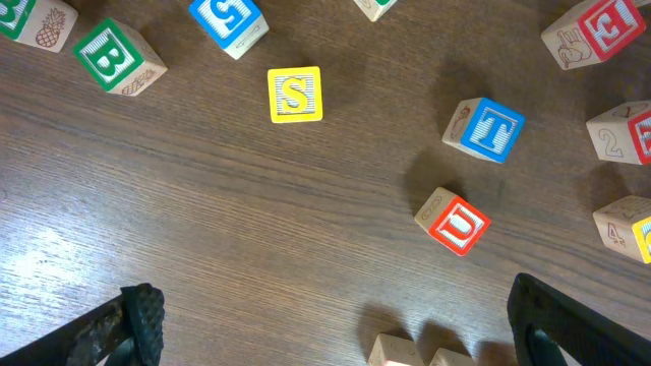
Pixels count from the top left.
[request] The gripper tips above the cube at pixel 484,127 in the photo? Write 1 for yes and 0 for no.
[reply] 0.
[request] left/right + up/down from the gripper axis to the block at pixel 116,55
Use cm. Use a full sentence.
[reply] To center the block at pixel 116,55 on the tool axis, the gripper moves 11.8 cm to the left and 5.6 cm up.
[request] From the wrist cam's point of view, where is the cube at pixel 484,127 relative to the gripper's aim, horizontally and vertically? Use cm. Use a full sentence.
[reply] To face the cube at pixel 484,127 head-on, the hand should translate 9.5 cm to the right and 1.6 cm up.
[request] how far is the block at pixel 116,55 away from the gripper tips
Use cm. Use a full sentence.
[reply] Measured from the fingertips, the block at pixel 116,55 is 18.2 cm away.
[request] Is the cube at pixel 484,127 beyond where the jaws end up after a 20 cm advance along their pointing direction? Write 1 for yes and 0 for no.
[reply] 0
